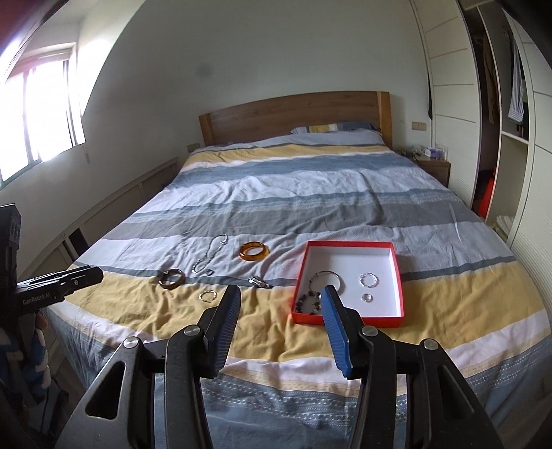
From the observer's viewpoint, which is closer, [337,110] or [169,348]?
[169,348]

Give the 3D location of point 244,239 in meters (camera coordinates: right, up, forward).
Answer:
(-0.108, -0.011, 0.629)

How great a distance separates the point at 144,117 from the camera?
157.4 centimetres

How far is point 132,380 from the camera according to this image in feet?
0.144

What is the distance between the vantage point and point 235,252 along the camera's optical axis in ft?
1.909

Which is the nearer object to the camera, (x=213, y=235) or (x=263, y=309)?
(x=263, y=309)

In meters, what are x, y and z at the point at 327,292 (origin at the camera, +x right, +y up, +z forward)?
(0.026, -0.032, 0.114)

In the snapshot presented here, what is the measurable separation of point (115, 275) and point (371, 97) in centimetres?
219.1

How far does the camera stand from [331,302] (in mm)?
104

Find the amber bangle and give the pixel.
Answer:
(254,251)

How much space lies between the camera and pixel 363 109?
159.3cm

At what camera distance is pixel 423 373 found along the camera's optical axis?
51mm

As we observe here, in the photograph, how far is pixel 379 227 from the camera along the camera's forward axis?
1.816 ft

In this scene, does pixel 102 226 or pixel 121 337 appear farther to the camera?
pixel 102 226

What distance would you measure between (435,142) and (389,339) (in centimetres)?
234.3

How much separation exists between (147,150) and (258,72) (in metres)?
1.333

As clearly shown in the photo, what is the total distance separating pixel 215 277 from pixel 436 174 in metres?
1.939

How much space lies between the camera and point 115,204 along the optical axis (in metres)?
1.394
